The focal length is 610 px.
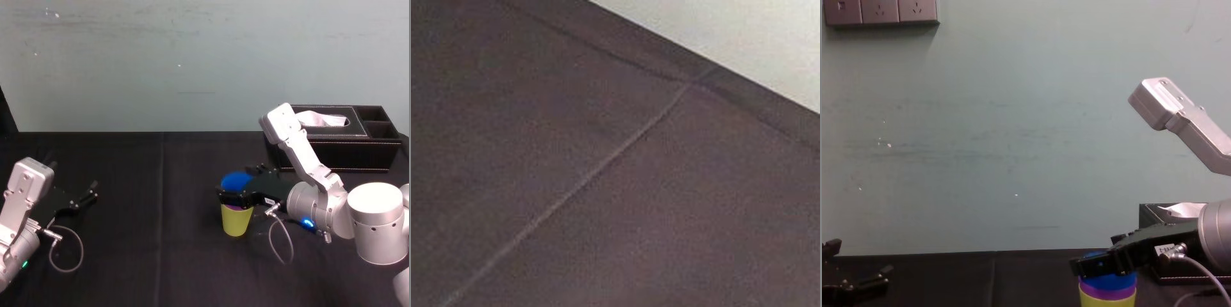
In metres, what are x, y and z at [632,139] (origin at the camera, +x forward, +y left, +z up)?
(0.414, -0.011, 0.010)

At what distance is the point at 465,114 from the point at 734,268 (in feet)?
0.696

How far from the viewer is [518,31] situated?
499mm

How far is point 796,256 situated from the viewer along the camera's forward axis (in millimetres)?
350

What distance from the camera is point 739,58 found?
31.20 inches

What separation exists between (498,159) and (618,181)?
3.13 inches

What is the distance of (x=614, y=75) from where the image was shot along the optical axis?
0.463 meters

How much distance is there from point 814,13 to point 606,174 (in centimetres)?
41.8

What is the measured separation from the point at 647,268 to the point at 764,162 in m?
0.120

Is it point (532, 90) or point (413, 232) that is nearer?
point (413, 232)

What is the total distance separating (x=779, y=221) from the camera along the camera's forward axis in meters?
0.369

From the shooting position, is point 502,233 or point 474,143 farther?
point 474,143

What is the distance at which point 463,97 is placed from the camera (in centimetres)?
43.5

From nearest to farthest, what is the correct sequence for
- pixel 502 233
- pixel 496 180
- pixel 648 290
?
pixel 648 290 < pixel 502 233 < pixel 496 180

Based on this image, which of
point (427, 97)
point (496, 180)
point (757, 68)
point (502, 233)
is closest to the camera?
point (502, 233)

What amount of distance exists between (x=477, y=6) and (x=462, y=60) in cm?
7.7

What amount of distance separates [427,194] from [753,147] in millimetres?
216

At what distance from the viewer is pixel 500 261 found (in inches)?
13.23

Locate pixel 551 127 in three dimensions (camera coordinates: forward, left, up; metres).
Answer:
(0.418, 0.044, 0.017)

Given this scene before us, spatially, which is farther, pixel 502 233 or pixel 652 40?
pixel 652 40

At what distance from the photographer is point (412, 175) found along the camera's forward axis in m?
0.378

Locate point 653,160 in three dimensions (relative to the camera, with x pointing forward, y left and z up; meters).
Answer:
(0.401, -0.025, -0.005)

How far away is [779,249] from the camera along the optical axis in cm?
35.3
